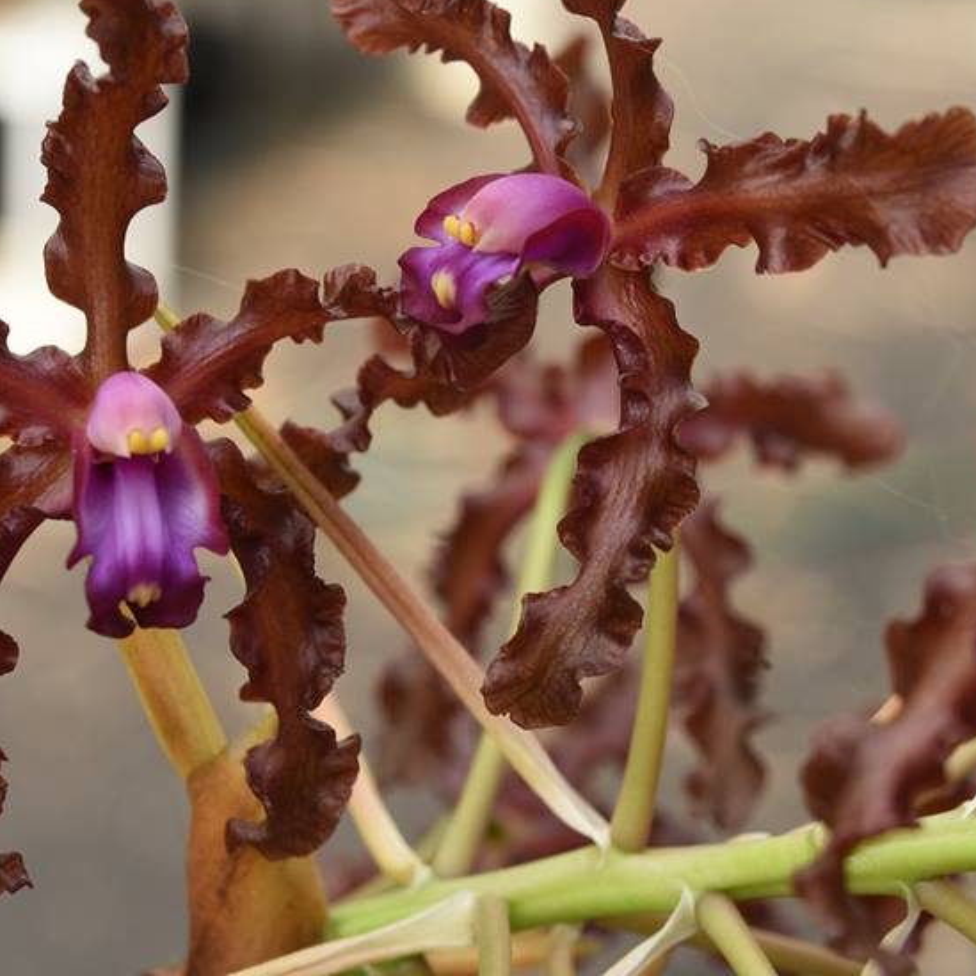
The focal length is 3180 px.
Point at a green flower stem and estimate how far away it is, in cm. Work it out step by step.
Pixel: (413, 621)
Opposite edges: (157, 312), (600, 845)
Size in pixels = √((600 − 157)² + (845 − 312)²) = 693 px
Real size ≈ 6.0 cm
Depth = focal length × real size ÷ size in pixels = 3180 × 6.0 ÷ 693 = 27.5 cm
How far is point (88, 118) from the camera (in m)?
0.254
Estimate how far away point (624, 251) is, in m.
0.270
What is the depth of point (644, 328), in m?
0.265
